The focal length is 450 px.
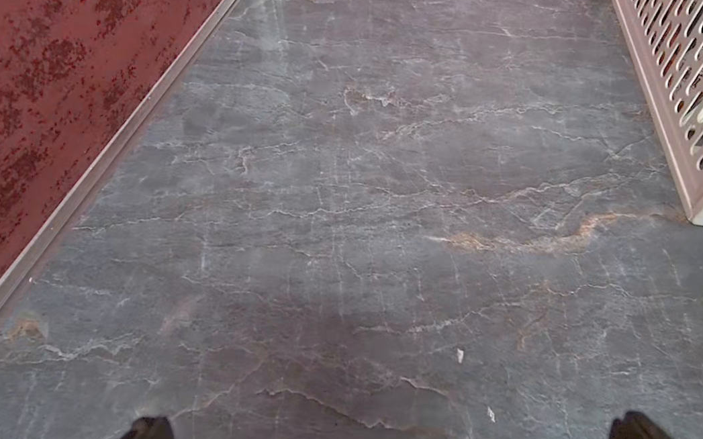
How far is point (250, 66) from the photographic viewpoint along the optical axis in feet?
1.166

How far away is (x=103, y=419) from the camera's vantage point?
0.227m

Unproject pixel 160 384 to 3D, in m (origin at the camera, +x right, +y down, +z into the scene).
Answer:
(-0.090, 0.073, 0.234)

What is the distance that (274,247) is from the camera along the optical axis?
27.1 centimetres

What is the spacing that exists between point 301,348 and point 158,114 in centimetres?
19.3

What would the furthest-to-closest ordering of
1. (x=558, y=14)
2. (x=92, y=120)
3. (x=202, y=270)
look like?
1. (x=558, y=14)
2. (x=92, y=120)
3. (x=202, y=270)

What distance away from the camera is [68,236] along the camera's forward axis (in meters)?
0.280

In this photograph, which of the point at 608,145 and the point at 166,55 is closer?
the point at 608,145

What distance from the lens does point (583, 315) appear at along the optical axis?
24.1 cm

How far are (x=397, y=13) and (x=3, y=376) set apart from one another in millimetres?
354

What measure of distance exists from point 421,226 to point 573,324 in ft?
0.320

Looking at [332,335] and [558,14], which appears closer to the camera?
[332,335]

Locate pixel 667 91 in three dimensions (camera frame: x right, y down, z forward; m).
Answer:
(0.227, -0.086, 0.299)

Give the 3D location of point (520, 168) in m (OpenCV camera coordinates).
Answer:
(0.115, -0.033, 0.295)

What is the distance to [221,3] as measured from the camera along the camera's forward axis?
1.594ft

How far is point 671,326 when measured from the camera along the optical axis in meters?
0.236

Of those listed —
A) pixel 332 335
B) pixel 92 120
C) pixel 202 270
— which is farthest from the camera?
pixel 92 120

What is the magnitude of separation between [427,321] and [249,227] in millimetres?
117

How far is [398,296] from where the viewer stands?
252 mm

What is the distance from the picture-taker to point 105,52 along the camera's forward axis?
1.161 feet

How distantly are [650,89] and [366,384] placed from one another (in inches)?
11.51

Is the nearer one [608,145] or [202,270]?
[202,270]

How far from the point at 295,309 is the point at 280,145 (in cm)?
11.2
